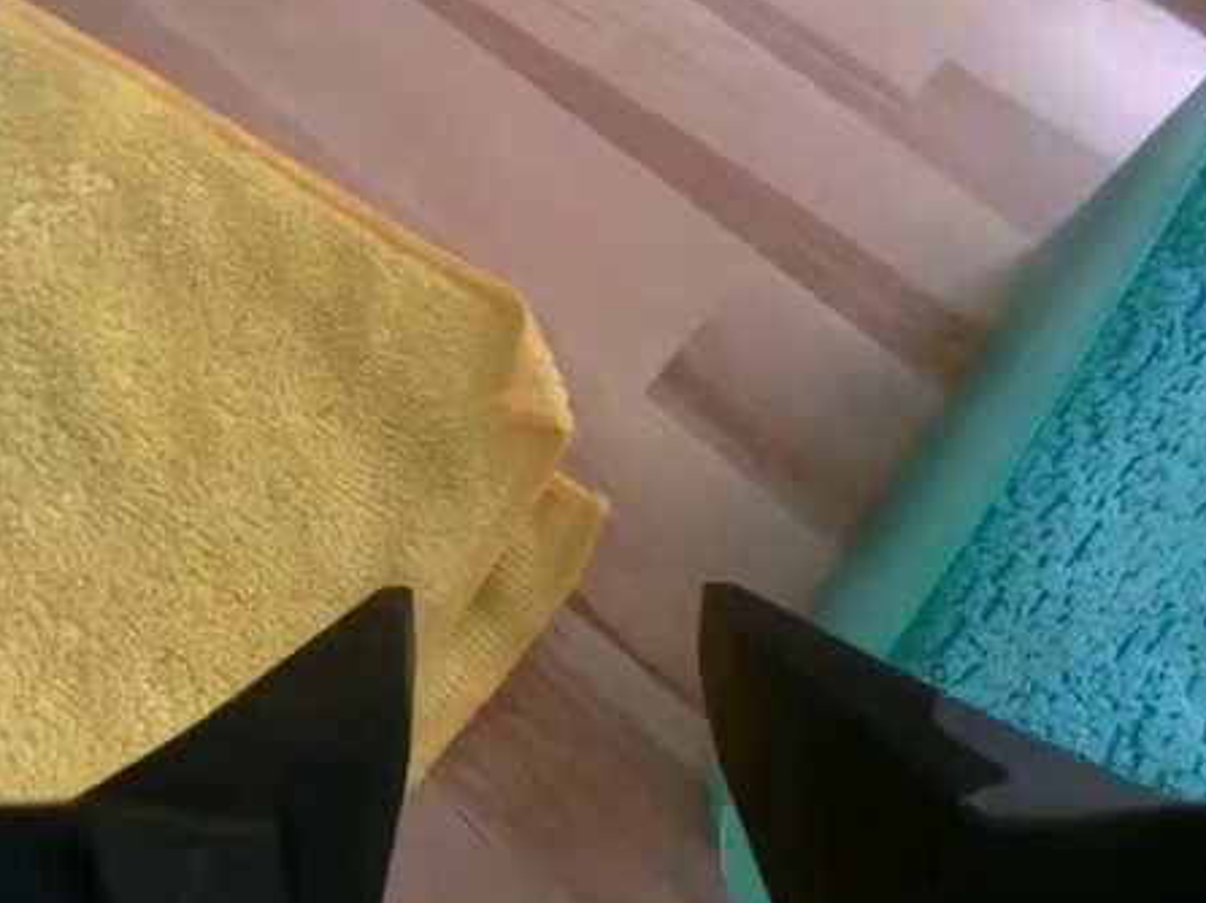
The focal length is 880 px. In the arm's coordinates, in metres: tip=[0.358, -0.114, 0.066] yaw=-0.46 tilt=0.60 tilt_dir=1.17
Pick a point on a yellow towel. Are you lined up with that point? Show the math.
Yellow towel: pixel (68, 401)
Where the gripper would land if it went straight down: (548, 649)
Offset right in the image ≈ -0.107 m
Offset up in the image ≈ 0.054 m
Image right, in the arm's axes = (cos(yaw), sin(yaw)) = (cos(-0.46), sin(-0.46)) = (0.896, -0.444)
Image up, in the arm's axes = (-sin(yaw), cos(yaw)) = (0.444, 0.896)
Move = offset right × image right + offset up × image up = -0.107 × (0.896, -0.444) + 0.054 × (0.444, 0.896) = (-0.072, 0.096) m
Goal = tip + move = (0.358, -0.114) + (-0.072, 0.096) = (0.286, -0.018) m
Length of the move = √((-0.072)² + 0.096²) = 0.120 m
Lined up (within 0.02 m)? 0.120 ≥ 0.02, so no
